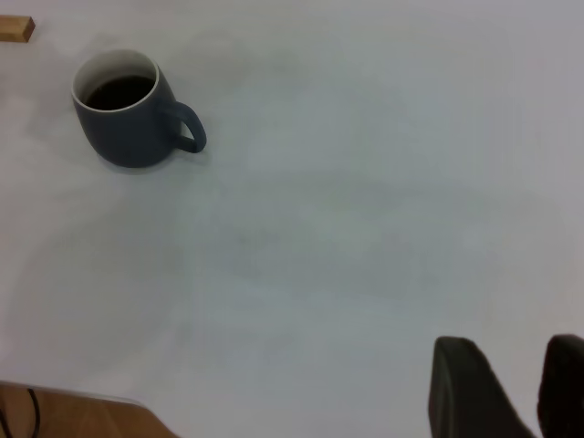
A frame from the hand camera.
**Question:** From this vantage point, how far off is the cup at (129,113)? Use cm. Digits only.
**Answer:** 51.0

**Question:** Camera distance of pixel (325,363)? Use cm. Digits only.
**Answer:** 48.1

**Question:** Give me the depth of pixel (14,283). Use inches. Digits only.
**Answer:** 20.3

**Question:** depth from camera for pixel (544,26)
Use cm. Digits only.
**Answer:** 70.1

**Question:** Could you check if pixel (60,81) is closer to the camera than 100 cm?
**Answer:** Yes

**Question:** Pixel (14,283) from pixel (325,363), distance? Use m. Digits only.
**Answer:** 0.294

